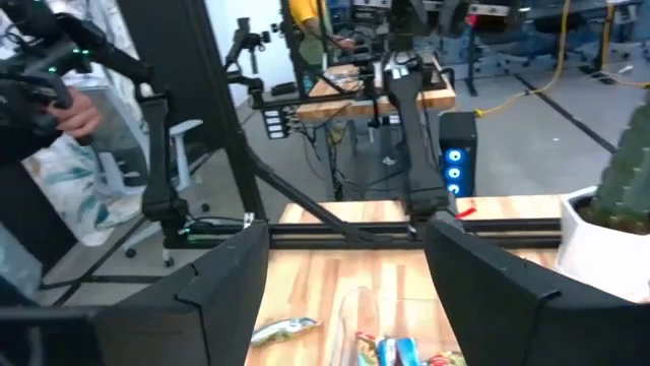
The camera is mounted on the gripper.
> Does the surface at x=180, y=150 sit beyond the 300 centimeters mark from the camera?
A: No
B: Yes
A
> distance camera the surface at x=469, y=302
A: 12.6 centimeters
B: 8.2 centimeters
B
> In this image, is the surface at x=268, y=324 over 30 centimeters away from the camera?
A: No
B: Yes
B
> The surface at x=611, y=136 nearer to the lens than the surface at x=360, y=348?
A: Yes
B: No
B
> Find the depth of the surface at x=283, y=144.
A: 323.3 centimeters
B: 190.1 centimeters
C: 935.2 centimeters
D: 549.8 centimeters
A
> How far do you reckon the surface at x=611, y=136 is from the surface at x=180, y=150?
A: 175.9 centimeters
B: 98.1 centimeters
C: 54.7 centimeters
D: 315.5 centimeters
D
